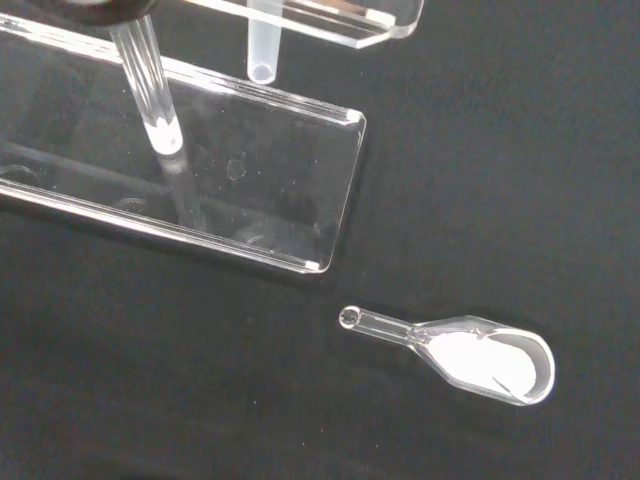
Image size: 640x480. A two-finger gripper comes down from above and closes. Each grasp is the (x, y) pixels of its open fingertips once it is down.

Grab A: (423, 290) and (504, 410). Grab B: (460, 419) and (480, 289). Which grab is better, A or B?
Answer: B

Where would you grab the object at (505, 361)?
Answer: [[448, 397], [501, 308]]

